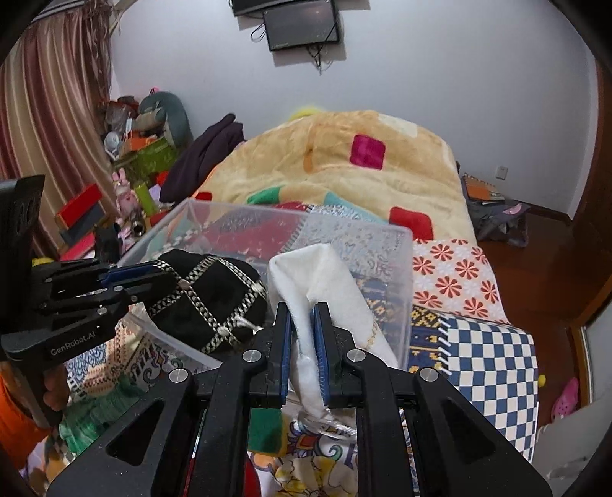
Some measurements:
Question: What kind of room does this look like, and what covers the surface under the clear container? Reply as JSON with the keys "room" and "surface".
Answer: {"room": "bedroom", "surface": "patterned patchwork fabric"}

Question: Guess how far point (111, 299) is from the lens. Round it. Don't use digits.
Answer: four inches

Question: For this photo, is point (240, 61) or the black pouch at (214, 298) closer to the camera?
Answer: the black pouch at (214, 298)

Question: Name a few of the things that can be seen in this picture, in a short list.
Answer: Plastic bin, white cloth, blanket, curtain, toys

Question: From the camera's point of view, which is nearer: point (166, 237) or the white cloth at (318, 275)?
Answer: the white cloth at (318, 275)

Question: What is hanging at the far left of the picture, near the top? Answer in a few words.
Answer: A striped curtain

Question: Find out if point (216, 232) is farther than 9.1 inches from the camera
Answer: yes

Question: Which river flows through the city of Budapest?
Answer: The Danube flows through Budapest.

